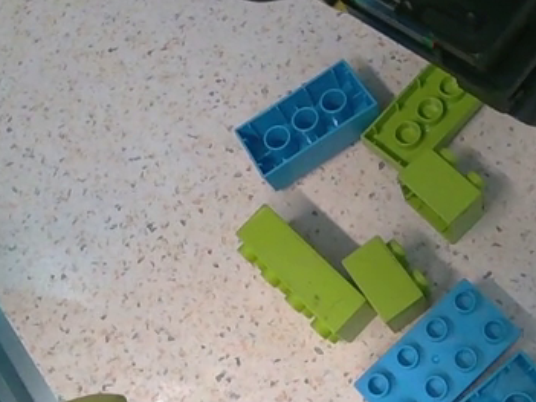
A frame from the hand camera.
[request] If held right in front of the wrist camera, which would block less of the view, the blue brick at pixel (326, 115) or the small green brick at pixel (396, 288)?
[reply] the small green brick
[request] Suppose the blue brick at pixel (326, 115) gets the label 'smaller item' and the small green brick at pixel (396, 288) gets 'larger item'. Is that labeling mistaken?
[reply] yes
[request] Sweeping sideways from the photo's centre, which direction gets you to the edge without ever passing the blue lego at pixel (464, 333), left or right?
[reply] left
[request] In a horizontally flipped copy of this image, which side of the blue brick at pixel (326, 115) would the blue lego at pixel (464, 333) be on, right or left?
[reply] left
